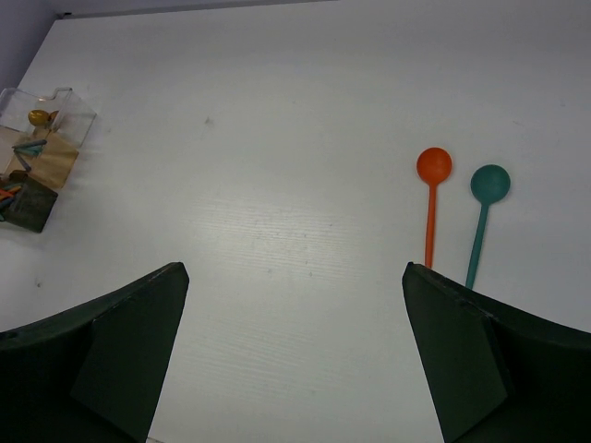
Is the Euclidean distance from the gripper fingertips to the teal spoon at (491,182) greater than 80cm?
=> No
Can you tell me whether moving the gripper 10cm forward would leave its fingertips short of the orange spoon at (434,163)?
=> Yes
Centring the orange spoon at (434,163) horizontally in the frame: does it need to travel right or left?
=> Left
